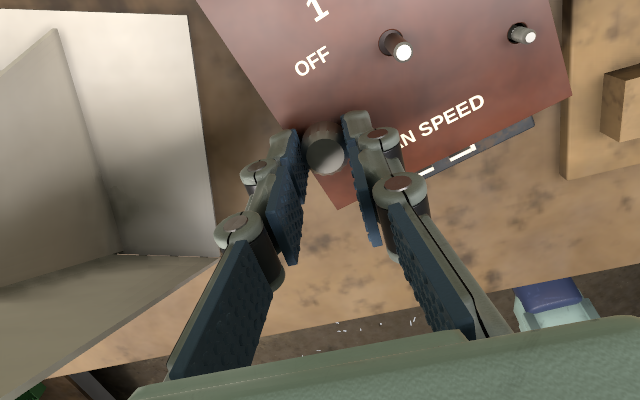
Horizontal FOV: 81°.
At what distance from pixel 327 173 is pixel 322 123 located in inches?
0.97

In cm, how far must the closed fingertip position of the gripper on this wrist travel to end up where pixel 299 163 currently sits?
1.3

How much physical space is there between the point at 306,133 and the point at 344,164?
24 mm

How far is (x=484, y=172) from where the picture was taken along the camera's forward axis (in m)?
0.285

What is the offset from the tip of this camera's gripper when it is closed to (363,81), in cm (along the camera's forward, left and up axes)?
(0.8, -1.9, 3.9)

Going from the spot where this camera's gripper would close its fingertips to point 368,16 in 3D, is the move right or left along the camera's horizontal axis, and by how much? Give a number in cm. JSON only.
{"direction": "right", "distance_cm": 1.9}

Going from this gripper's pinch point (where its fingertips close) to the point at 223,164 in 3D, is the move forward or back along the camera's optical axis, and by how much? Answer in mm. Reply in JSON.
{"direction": "forward", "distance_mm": 115}

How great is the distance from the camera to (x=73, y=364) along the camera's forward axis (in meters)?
0.411

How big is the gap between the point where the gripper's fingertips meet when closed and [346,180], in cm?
3.8

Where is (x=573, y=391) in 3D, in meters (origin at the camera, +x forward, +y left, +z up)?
(0.037, -0.025, -0.019)

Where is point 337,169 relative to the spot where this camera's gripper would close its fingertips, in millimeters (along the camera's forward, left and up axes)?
(12, -6, -3)

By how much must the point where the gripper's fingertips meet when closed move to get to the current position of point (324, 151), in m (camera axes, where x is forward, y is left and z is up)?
(0.007, 0.000, 0.005)

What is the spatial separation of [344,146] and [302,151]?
20 mm

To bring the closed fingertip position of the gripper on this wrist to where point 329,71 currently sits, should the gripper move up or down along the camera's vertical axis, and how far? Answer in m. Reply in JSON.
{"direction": "up", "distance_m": 0.043}

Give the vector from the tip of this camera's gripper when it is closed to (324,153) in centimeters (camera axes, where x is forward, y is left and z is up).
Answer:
(0.7, 0.0, 0.5)

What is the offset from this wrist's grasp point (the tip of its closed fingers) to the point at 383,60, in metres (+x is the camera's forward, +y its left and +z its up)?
(0.003, -0.027, 0.047)

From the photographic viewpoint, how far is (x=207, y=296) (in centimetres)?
9.4

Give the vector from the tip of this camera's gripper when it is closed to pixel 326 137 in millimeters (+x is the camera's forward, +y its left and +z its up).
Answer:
(4, -1, 12)

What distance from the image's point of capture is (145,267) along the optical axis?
27.6 centimetres

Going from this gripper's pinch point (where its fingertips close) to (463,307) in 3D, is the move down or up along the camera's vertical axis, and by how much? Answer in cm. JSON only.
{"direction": "down", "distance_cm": 3.7}
